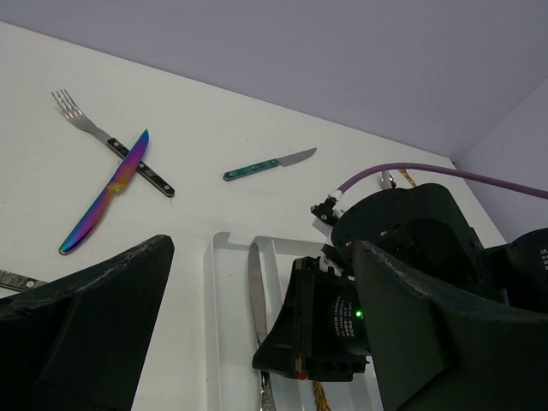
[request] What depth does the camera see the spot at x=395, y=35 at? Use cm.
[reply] 63.1
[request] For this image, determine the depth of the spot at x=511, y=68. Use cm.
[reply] 72.1
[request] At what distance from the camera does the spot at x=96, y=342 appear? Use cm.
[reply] 8.9
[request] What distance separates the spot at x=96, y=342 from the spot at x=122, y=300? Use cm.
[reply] 1.6
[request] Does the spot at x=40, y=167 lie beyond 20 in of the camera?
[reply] No.
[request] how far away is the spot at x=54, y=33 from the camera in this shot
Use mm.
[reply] 552
